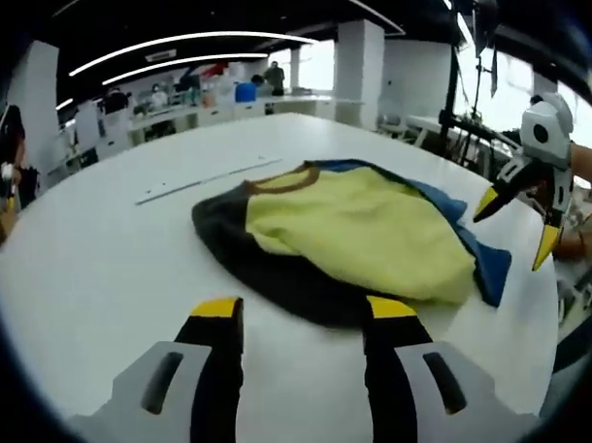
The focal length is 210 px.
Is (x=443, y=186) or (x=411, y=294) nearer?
(x=411, y=294)

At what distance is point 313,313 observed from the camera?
5.60 inches

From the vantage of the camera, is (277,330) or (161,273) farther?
(161,273)

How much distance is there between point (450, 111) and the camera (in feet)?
1.72

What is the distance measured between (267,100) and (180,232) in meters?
2.51

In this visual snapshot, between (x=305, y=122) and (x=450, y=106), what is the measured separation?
596mm

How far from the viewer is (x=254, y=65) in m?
4.82

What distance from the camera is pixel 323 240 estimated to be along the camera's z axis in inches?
6.90

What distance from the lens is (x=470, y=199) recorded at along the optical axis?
0.29 m

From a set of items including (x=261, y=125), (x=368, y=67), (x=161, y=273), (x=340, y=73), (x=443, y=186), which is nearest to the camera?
(x=161, y=273)

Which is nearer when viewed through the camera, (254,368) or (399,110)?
(254,368)

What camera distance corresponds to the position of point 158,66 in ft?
10.97

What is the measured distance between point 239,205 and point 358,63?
404.7 centimetres

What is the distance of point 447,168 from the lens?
0.42m

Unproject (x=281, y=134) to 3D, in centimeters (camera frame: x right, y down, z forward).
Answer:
(-4.4, -26.7, 59.1)

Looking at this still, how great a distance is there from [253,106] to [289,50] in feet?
13.66

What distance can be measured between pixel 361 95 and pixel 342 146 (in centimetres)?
353.2

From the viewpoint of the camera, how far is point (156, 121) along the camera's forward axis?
158.4cm

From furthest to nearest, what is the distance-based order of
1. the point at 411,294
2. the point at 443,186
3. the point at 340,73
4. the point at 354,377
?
the point at 340,73
the point at 443,186
the point at 411,294
the point at 354,377

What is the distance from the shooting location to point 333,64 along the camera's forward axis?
3.67 meters

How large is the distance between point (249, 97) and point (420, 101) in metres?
3.28

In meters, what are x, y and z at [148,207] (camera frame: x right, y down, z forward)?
(-0.232, -0.019, 0.264)

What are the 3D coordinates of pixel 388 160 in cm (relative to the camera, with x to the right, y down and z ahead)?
(21.0, -13.8, 41.9)
